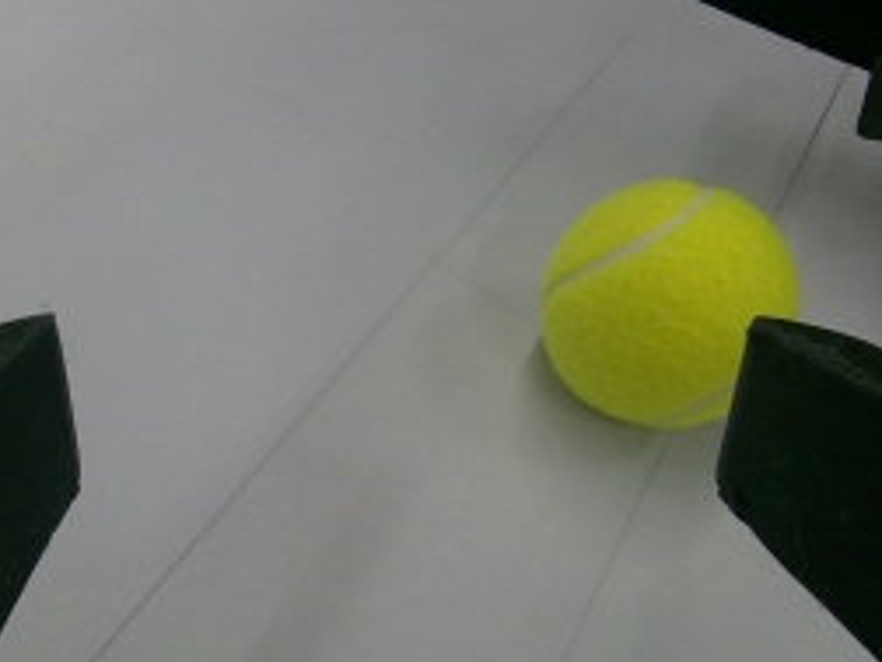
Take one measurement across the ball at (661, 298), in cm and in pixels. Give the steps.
Real size ≈ 6.6 cm
Edges: (586, 404), (737, 193)
Apparent size = √((737 − 586)² + (404 − 193)²) = 259 px
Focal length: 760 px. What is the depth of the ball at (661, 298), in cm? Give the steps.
Depth = focal length × real size ÷ apparent size = 760 × 6.6 ÷ 259 = 19.4 cm
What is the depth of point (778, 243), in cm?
19.5
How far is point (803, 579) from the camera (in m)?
0.09
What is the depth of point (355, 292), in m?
0.24
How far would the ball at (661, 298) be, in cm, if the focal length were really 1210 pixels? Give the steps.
Depth = focal length × real size ÷ apparent size = 1210 × 6.6 ÷ 259 = 30.8 cm
